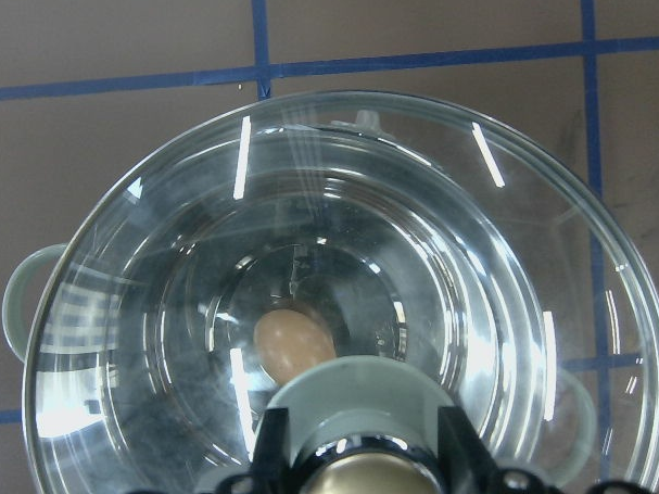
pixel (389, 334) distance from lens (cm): 30
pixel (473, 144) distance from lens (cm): 20
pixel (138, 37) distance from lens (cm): 36
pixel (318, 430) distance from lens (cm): 15
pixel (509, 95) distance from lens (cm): 37
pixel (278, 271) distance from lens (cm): 29
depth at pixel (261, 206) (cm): 25
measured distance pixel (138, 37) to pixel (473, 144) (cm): 28
